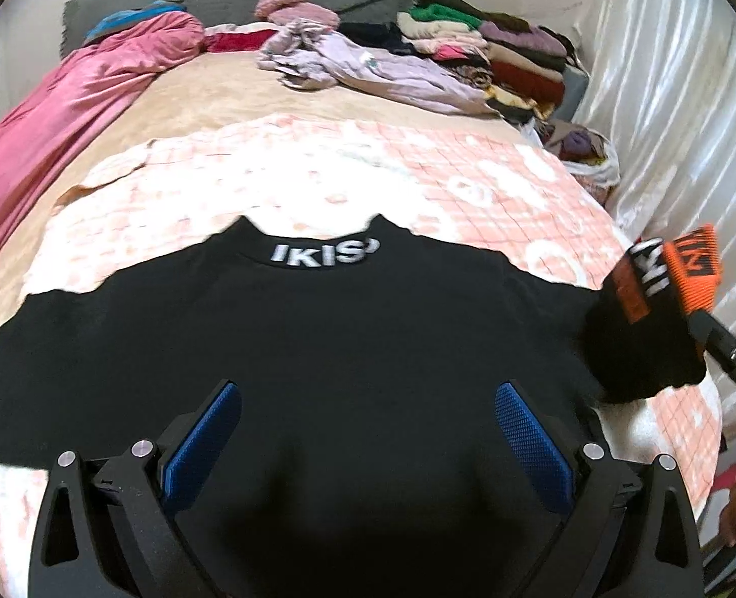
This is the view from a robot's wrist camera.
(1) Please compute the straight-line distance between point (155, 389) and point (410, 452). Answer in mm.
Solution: approx. 165 millimeters
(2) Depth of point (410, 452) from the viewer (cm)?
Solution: approx. 17.4 centimeters
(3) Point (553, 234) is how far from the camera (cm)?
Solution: approx. 38.1 centimeters
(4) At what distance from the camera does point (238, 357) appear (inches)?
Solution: approx. 7.3 inches
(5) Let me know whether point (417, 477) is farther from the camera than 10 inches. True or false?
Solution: false
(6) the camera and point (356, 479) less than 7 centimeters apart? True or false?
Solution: false
